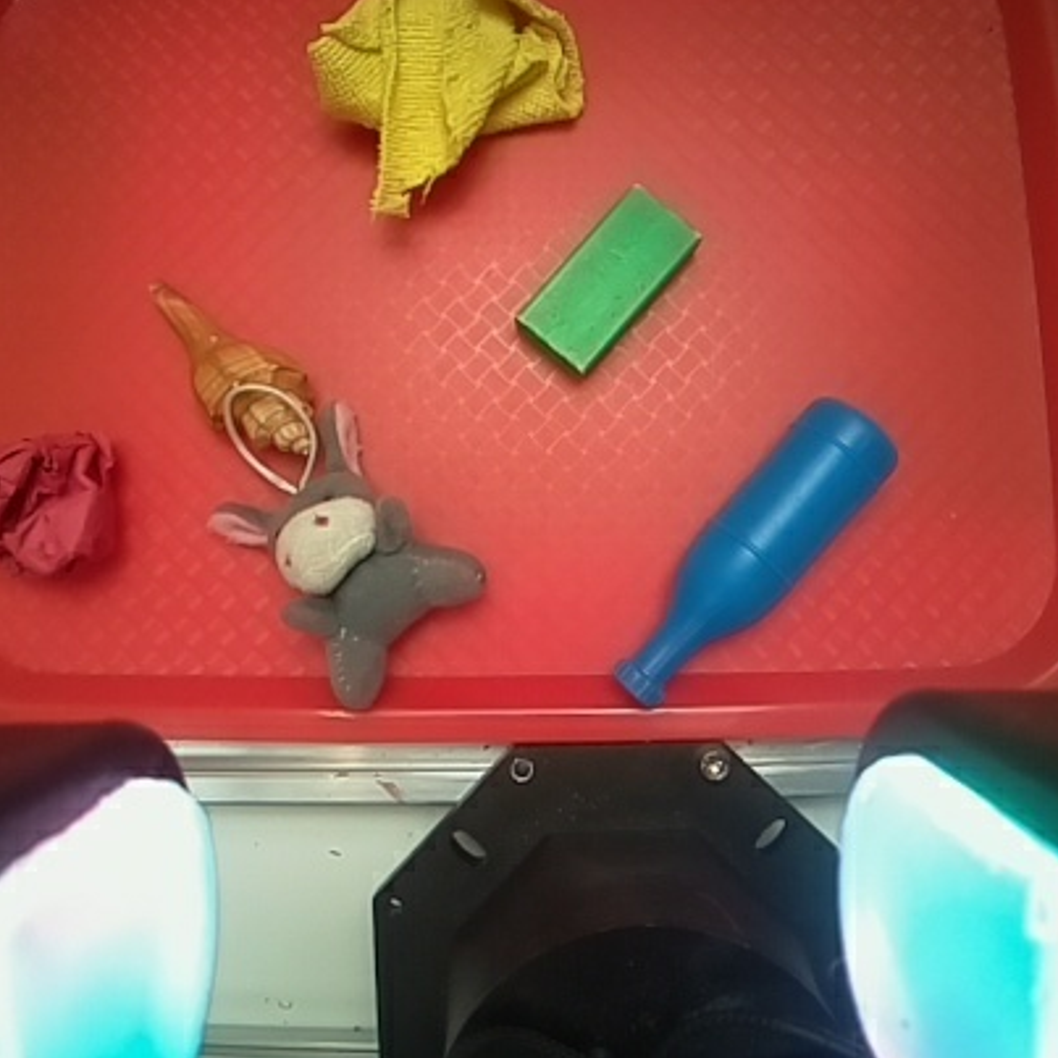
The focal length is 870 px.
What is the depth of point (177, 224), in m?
0.307
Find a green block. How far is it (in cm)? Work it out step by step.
Location: (613, 282)
Edge pixels: (546, 353), (671, 211)
Apparent size = √((671 − 546)² + (353 − 211)²) = 189 px
Real size ≈ 6.4 cm
Depth = focal length × real size ÷ apparent size = 870 × 6.4 ÷ 189 = 29.5 cm
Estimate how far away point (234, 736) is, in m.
0.279
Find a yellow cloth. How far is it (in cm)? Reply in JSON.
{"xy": [439, 59], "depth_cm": 27.6}
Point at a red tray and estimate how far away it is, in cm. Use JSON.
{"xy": [1014, 295], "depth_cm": 29.6}
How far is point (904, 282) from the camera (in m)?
0.297
